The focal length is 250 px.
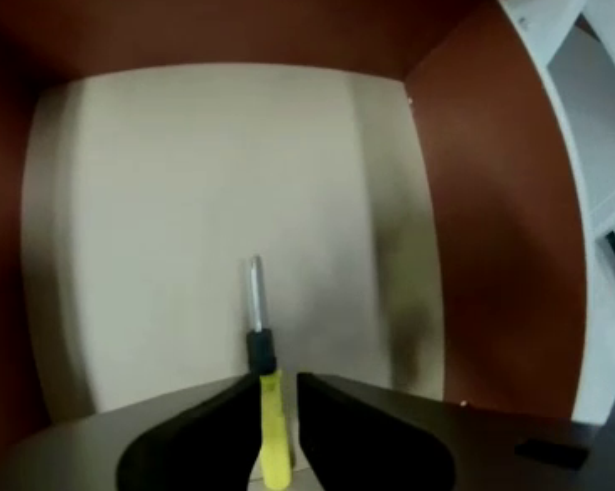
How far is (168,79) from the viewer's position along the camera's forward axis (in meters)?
0.127

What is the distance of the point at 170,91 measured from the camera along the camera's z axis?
0.127m

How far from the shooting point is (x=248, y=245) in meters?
0.135

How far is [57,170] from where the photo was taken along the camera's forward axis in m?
0.103

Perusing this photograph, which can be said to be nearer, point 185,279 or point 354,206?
point 185,279

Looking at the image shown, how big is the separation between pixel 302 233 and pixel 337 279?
0.112ft

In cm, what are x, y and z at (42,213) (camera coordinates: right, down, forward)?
(-15.0, -2.0, 9.8)

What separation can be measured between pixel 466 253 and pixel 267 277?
12.8 centimetres

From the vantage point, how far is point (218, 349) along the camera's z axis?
0.125 m

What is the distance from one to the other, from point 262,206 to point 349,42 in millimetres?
125

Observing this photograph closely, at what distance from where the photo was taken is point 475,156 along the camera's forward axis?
14.2cm

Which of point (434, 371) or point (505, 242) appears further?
point (434, 371)

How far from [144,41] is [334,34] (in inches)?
4.46

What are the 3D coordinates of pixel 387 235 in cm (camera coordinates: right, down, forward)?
(5.3, -0.7, 16.4)

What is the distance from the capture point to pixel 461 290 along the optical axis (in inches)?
6.17

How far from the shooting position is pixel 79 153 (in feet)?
0.355

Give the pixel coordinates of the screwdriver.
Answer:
(270,423)
